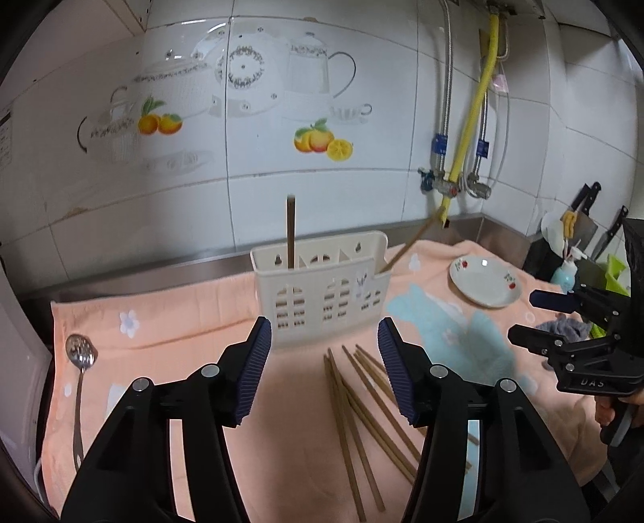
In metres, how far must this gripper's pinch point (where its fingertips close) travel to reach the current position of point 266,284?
0.159

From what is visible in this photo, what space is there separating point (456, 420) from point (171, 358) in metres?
0.378

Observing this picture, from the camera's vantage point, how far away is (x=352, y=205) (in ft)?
1.404

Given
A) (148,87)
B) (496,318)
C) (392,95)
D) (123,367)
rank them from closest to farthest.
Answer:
(148,87) < (123,367) < (392,95) < (496,318)

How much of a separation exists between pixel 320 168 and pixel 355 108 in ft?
0.378

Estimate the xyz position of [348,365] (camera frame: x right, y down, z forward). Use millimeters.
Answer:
(33, 148, 325)

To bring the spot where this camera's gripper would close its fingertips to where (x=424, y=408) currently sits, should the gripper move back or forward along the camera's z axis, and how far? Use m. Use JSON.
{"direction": "back", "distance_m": 0.068}

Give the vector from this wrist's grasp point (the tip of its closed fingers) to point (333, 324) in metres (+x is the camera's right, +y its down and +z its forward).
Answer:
(0.012, 0.057, 0.215)

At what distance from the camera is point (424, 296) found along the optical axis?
1.526 ft

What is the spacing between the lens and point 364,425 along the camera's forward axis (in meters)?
0.244

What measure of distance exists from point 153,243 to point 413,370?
0.377 metres

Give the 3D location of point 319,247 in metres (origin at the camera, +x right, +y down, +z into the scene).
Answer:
(-0.007, -0.018, 0.347)

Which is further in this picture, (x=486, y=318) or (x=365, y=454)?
(x=486, y=318)

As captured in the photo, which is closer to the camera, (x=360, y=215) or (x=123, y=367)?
(x=123, y=367)

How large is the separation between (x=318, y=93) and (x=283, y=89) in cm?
5.3

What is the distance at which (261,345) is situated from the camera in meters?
0.103

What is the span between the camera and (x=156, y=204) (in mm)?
286

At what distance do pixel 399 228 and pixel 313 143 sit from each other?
23.1 centimetres

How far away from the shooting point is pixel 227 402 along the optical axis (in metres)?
0.065

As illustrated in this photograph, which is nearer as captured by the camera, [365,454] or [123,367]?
[365,454]

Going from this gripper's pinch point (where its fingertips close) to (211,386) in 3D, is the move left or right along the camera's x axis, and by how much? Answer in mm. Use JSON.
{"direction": "left", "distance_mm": 36}

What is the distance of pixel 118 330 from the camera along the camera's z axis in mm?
287

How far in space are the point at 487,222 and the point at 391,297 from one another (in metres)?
0.390

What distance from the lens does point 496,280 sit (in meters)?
0.482

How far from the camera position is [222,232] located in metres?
0.354

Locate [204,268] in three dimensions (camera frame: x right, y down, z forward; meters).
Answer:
(-0.177, 0.011, 0.336)

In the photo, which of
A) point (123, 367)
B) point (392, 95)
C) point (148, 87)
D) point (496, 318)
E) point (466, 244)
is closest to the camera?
point (148, 87)
